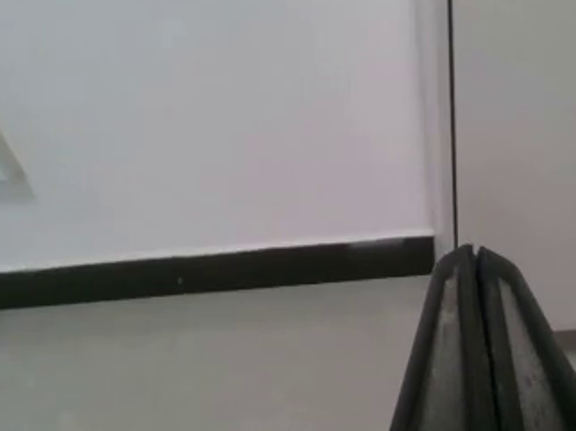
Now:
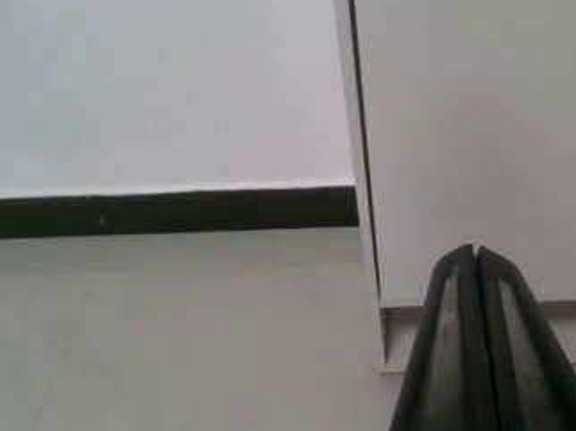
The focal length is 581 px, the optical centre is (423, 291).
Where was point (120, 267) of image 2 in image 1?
[201, 322]
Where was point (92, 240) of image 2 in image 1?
[172, 299]
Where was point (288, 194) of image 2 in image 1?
[356, 246]
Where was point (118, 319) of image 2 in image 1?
[203, 369]
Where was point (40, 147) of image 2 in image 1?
[133, 214]
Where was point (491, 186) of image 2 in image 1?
[567, 218]
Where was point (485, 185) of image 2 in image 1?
[563, 217]
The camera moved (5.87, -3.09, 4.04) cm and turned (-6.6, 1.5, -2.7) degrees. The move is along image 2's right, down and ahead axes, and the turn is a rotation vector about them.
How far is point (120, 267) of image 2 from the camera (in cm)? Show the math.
In image 1: (201, 322)
Lens distortion: small
Without the rotation = (201, 322) rotated by (6.6, -1.5, 2.7) degrees = (183, 244)
Shift in x = 183 - 120 = 63 px
Pixels from centre = 183 - 423 = -240 px
Depth = (focal length * move right - pixels from centre * move ahead) / shift = (581 * 5.87 - (-240) * 4.04) / 63 = (3410.47 - (-969.6)) / 63 = 4380.07 / 63 = 69.5 cm
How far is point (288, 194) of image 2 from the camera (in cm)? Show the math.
In image 1: (356, 246)
Lens distortion: small
Without the rotation = (356, 246) rotated by (6.6, -1.5, 2.7) degrees = (343, 174)
Shift in x = 343 - 288 = 55 px
Pixels from centre = 343 - 423 = -80 px
Depth = (focal length * move right - pixels from centre * move ahead) / shift = (581 * 5.87 - (-80) * 4.04) / 55 = (3410.47 - (-323.2)) / 55 = 3733.67 / 55 = 67.9 cm
